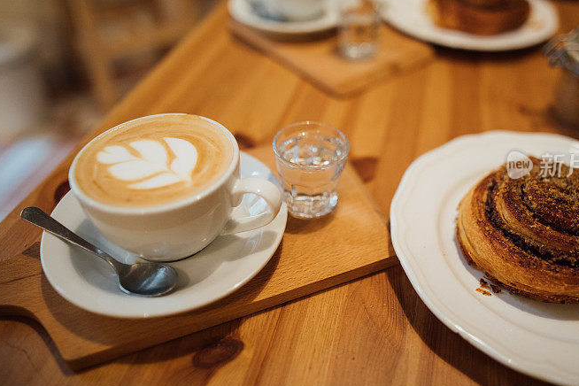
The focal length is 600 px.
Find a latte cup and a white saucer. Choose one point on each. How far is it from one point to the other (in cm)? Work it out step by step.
Latte cup: pixel (181, 212), depth ~ 32.7 cm
White saucer: pixel (192, 269), depth ~ 35.7 cm
Offset in the image plane ~ 3.6 cm
Depth offset = 35.7 - 32.7 = 3.0 cm
Distance = sqrt(offset in the image plane**2 + depth offset**2) = sqrt(3.6**2 + 3.0**2) = 4.7 cm
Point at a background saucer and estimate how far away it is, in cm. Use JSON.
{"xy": [309, 27], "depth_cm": 64.0}
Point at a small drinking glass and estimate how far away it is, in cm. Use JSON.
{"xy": [310, 166], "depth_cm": 39.9}
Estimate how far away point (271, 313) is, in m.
0.367
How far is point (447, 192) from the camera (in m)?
0.425
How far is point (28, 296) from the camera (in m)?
0.352
